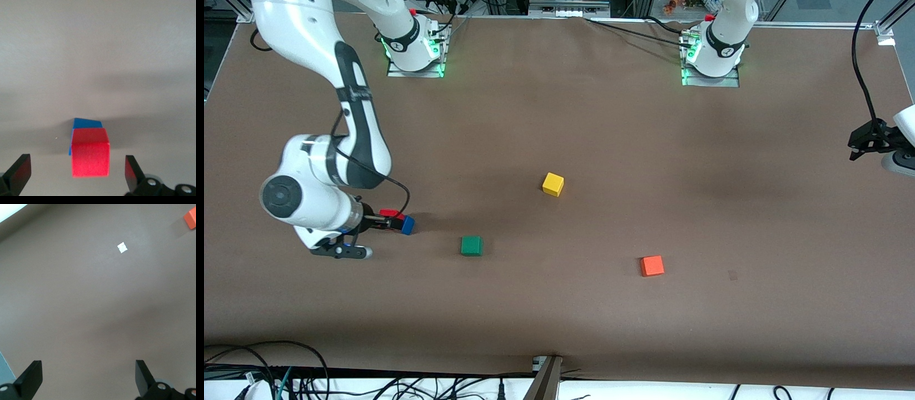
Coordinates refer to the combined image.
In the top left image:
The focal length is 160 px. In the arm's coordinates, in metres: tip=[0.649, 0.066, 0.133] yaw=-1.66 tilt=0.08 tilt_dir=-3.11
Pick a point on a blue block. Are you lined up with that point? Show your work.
Blue block: pixel (86, 123)
Where the gripper would land: (81, 139)
Error right in the picture ~ 0.007 m
Error up in the picture ~ -0.002 m
Picture right, in the arm's axes = (cos(yaw), sin(yaw)) = (cos(-1.66), sin(-1.66)) = (-0.089, -0.996)
Picture up, in the arm's axes = (-sin(yaw), cos(yaw)) = (0.996, -0.089)
Move = error right * picture right + error up * picture up = 0.007 * (-0.089, -0.996) + (-0.002) * (0.996, -0.089) = (-0.003, -0.007) m
New position = tip + move = (0.649, 0.066) + (-0.003, -0.007) = (0.646, 0.059) m
Distance to move = sqrt((-0.003)**2 + (-0.007)**2) = 0.008 m
Lined up (within 0.02 m)? 0.008 < 0.02, so yes
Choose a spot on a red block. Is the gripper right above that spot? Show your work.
Red block: pixel (90, 158)
Where the gripper would land: (81, 139)
Error right in the picture ~ 0.012 m
Error up in the picture ~ -0.021 m
Picture right, in the arm's axes = (cos(yaw), sin(yaw)) = (cos(-1.66), sin(-1.66)) = (-0.089, -0.996)
Picture up, in the arm's axes = (-sin(yaw), cos(yaw)) = (0.996, -0.089)
Move = error right * picture right + error up * picture up = 0.012 * (-0.089, -0.996) + (-0.021) * (0.996, -0.089) = (-0.022, -0.010) m
New position = tip + move = (0.649, 0.066) + (-0.022, -0.010) = (0.627, 0.056) m
Distance to move = sqrt((-0.022)**2 + (-0.010)**2) = 0.024 m
Lined up (within 0.02 m)? 0.024 >= 0.02, so no
